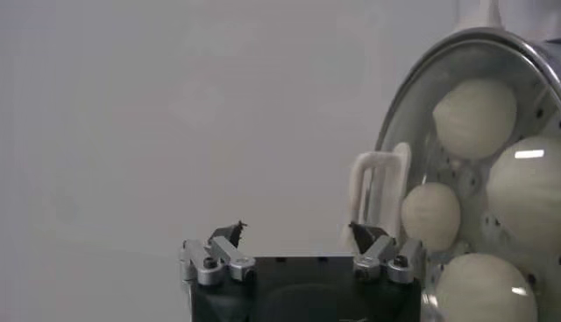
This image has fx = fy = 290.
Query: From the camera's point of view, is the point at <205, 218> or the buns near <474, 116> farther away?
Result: the point at <205, 218>
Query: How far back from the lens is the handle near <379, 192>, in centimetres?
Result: 38 centimetres
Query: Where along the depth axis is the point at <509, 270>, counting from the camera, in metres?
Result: 0.22 metres
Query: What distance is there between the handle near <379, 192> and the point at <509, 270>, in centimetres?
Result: 17 centimetres
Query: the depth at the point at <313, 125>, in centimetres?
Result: 54 centimetres
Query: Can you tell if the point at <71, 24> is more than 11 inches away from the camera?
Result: yes
